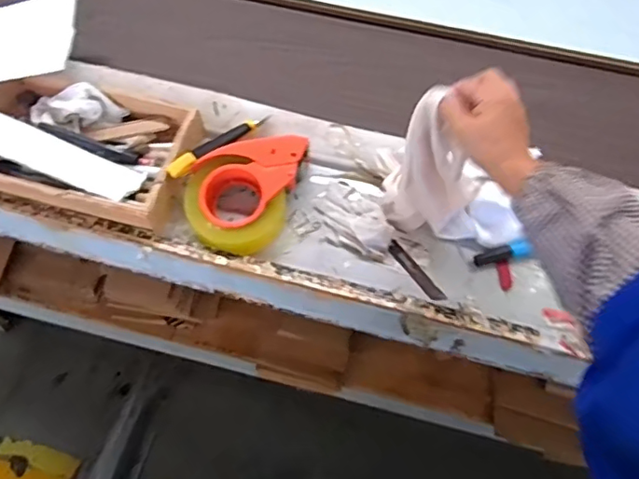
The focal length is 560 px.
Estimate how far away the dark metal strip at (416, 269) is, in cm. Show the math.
Edge pixels: (390, 242), (442, 301)
Actual size ~ 9.6 cm
Size in the image = sqrt((442 - 390)**2 + (301 - 242)**2) = 79 px
Distance = focal length * actual size / size in the image = 560 * 9.6 / 79 = 68.1 cm
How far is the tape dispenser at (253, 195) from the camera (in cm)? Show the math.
Edge pixels: (184, 185), (296, 184)
Actual size ~ 13.6 cm
Size in the image = sqrt((296 - 184)**2 + (185 - 184)**2) = 112 px
Distance = focal length * actual size / size in the image = 560 * 13.6 / 112 = 68.0 cm
